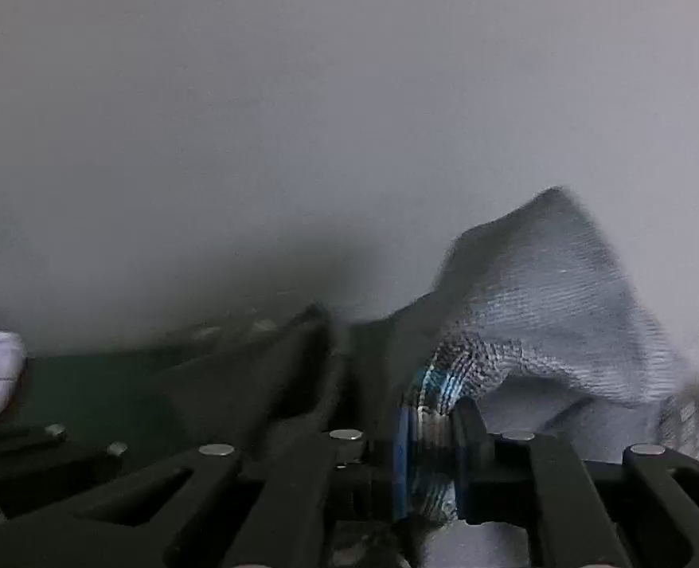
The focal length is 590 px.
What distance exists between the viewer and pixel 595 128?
0.32 metres

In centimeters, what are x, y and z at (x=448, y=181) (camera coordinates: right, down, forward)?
(6.1, -6.4, 36.3)

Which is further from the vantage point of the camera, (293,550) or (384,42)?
(384,42)

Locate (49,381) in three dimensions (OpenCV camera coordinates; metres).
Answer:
(-0.295, 0.094, 0.522)

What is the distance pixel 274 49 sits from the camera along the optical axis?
330 millimetres

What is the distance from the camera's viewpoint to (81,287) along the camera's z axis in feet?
1.59

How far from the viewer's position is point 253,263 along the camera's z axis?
433mm

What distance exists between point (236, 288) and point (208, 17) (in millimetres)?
206

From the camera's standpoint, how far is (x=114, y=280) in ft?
1.55

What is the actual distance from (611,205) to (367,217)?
159 millimetres

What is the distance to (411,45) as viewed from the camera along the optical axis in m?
0.31

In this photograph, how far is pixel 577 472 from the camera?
0.08 m

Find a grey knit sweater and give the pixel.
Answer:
(556, 304)

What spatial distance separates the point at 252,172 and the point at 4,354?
29.6 centimetres

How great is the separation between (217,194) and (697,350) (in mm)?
383

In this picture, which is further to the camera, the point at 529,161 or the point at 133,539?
the point at 529,161

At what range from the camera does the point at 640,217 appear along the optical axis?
0.35 m

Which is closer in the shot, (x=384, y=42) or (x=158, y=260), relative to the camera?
(x=384, y=42)
